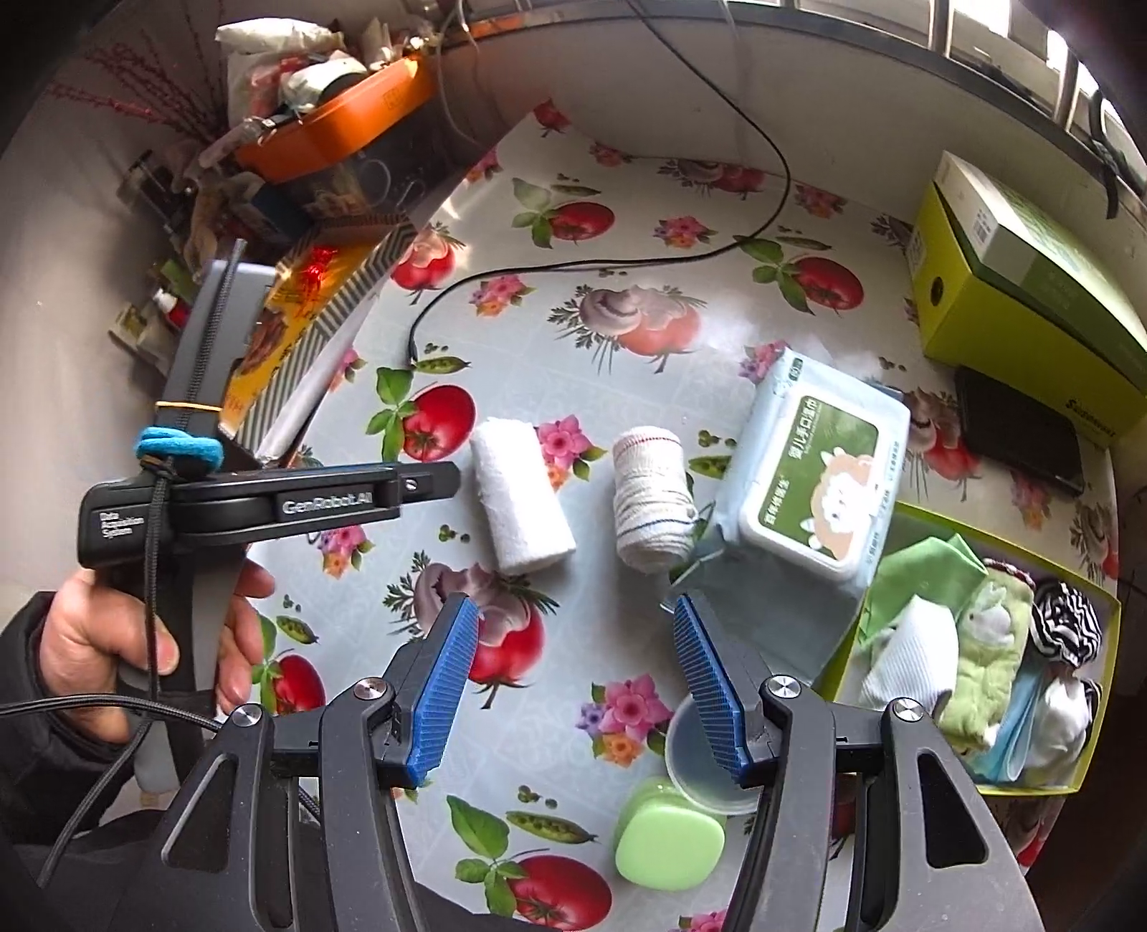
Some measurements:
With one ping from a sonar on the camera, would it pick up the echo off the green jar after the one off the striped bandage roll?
No.
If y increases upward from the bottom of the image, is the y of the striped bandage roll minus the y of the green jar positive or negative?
Positive.
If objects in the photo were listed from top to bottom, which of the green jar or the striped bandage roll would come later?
The green jar.
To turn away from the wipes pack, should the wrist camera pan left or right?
Left.
